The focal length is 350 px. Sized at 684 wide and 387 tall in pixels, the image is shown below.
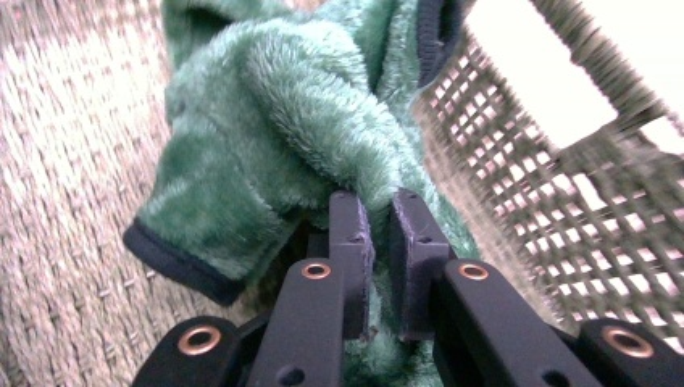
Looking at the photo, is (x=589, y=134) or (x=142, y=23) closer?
(x=589, y=134)

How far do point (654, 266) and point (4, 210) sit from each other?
1.001 ft

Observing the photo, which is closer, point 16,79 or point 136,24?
point 16,79

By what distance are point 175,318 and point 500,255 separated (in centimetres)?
18.7

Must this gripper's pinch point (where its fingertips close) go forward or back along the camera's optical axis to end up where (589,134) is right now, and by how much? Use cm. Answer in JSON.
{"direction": "forward", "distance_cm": 3.3}

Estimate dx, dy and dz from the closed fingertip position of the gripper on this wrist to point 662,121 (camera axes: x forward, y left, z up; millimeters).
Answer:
(9, -103, 33)

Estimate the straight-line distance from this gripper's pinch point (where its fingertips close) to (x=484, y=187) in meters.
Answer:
0.137

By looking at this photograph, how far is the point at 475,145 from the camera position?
8.44 inches

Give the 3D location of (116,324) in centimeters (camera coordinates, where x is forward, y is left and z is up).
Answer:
(16.6, 10.8, -6.3)

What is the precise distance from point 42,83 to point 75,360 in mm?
155

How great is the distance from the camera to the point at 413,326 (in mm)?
78

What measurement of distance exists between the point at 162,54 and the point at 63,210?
0.110 meters

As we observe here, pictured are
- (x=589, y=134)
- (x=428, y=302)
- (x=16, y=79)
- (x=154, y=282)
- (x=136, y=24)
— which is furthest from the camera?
(x=136, y=24)

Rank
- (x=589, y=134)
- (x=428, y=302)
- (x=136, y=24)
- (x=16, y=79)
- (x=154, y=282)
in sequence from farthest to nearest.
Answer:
(x=136, y=24) → (x=16, y=79) → (x=154, y=282) → (x=589, y=134) → (x=428, y=302)

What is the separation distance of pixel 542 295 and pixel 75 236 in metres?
0.263

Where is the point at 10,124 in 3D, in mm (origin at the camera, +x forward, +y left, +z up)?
(189, 180, 37)

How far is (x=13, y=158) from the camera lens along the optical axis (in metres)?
0.183

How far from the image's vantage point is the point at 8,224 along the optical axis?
0.172m

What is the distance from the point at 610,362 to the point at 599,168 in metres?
0.129

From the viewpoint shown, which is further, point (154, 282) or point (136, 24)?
point (136, 24)

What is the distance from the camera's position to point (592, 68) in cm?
13.3

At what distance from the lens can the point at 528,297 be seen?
21.0cm

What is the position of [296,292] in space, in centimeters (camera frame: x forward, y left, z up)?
(6.2, 0.8, -1.7)

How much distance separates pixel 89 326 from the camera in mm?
164

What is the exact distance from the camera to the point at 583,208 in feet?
0.545

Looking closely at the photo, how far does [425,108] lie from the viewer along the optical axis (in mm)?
239

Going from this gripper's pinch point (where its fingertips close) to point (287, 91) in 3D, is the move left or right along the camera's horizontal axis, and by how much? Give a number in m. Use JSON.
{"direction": "left", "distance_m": 0.024}
